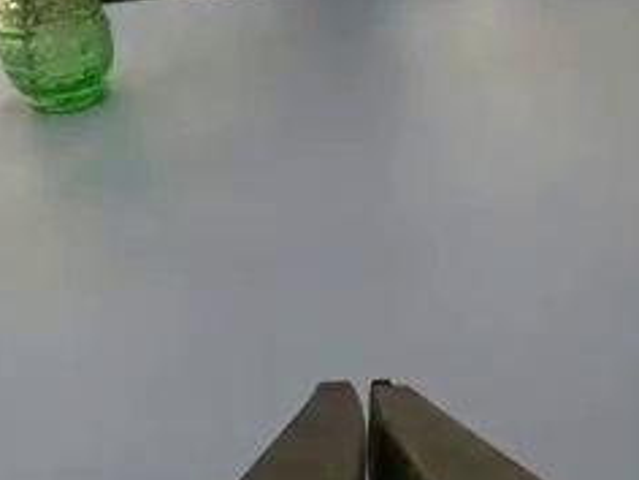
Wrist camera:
### Please report the distance between the lens and point (x=12, y=397). (in mm) Leave out the unit.
326

### Tell me which of point (x=602, y=90) and point (x=315, y=288) is more distant from the lens.
point (x=602, y=90)

### Tell me if point (x=469, y=131) is farther away than point (x=161, y=14).
No.

### camera to point (x=618, y=112) distance pls
(in mm) Leave out the unit.
470

### what depth is point (x=583, y=50) at
(in mm) Leave out the unit.
548

### Measure how far point (x=583, y=50) and point (x=315, y=288) are from each other. (in mm) Leave out the unit.
281

